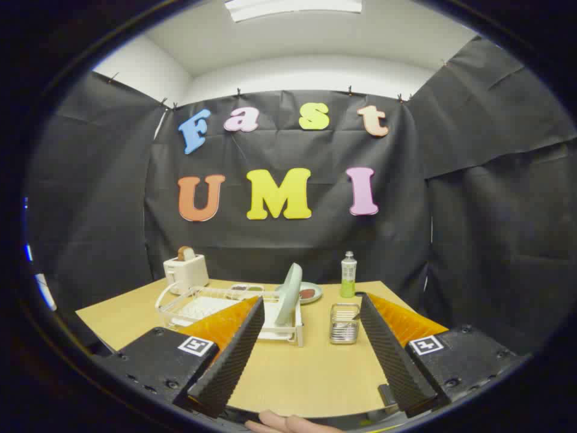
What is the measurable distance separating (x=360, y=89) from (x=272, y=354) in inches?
66.91

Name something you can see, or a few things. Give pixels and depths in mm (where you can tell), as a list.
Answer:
- white dish rack [212, 305]: 584 mm
- pale green plate [289, 294]
- wooden table [296, 373]
- small wire basket [345, 324]
- green bottle [348, 275]: 684 mm
- white toaster [187, 272]: 678 mm

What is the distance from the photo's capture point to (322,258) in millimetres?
994

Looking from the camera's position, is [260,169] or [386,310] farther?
[260,169]

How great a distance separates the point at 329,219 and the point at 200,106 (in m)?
1.295

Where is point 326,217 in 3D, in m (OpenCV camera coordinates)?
(0.196, 0.005, 1.007)

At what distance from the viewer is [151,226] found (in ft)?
3.347

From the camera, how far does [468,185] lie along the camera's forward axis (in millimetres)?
588

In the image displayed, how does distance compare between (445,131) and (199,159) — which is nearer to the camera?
(445,131)

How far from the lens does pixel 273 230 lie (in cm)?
102.5

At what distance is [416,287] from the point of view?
2.910 ft

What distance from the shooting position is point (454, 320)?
52.9 cm

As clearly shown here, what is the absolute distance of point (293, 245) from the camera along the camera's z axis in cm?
100.9

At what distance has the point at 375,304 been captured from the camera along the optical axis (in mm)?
113

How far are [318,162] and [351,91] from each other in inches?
29.16

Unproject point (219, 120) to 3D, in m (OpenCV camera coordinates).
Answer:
(-0.477, -0.720, 1.071)

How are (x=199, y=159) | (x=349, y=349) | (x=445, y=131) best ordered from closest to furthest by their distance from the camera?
(x=349, y=349)
(x=445, y=131)
(x=199, y=159)

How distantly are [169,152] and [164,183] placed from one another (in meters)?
0.254
